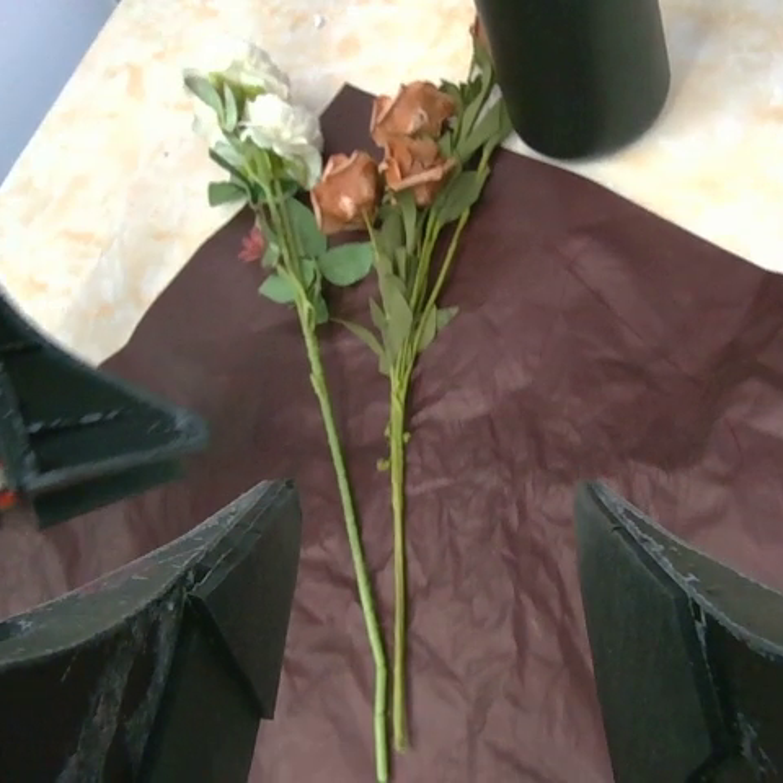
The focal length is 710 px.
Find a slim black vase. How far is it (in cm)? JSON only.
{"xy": [581, 66], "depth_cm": 37.4}
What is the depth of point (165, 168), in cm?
58.2
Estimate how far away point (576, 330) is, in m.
0.388
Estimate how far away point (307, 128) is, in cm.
48.4
